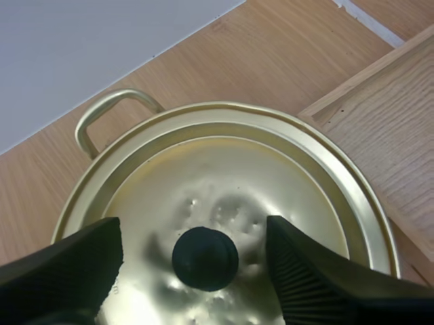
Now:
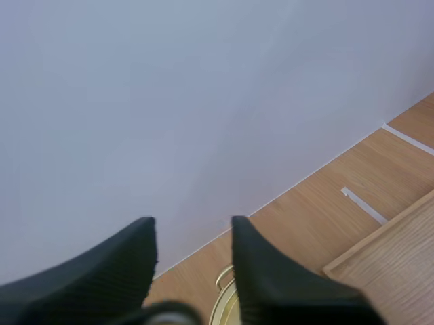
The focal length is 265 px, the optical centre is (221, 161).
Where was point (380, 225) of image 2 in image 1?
[392, 48]
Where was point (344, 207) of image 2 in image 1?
[334, 25]
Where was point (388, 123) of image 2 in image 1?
out of view
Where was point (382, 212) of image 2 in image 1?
[398, 30]
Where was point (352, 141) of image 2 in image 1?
out of view
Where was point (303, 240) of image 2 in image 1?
[264, 77]
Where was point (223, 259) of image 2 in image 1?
[127, 113]
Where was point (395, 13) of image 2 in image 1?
out of view
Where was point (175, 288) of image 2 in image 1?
[44, 163]
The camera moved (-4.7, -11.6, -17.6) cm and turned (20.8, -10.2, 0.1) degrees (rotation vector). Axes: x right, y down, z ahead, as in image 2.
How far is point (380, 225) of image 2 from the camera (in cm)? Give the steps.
In image 1: (392, 48)
Lens distortion: small
With the camera's turn undone = (392, 48) rotated by (-20.8, 10.2, -0.1) degrees = (448, 142)
Disparity in y = 142 - 225 = -83 px
Pixels from centre = 142 - 161 = -19 px
Depth = (focal length × move down - pixels from centre × move ahead) / disparity = (265 × (-11.6) - (-19) × (-17.6)) / (-83) = (-3074 - 334.4) / (-83) = -3408.4 / (-83) = 41.1 cm
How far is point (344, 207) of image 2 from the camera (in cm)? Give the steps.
In image 1: (334, 25)
Lens distortion: small
With the camera's turn undone = (334, 25) rotated by (-20.8, 10.2, -0.1) degrees = (378, 125)
Disparity in y = 125 - 207 = -82 px
Pixels from centre = 125 - 161 = -36 px
Depth = (focal length × move down - pixels from centre × move ahead) / disparity = (265 × (-11.6) - (-36) × (-17.6)) / (-82) = (-3074 - 633.6) / (-82) = -3707.6 / (-82) = 45.2 cm
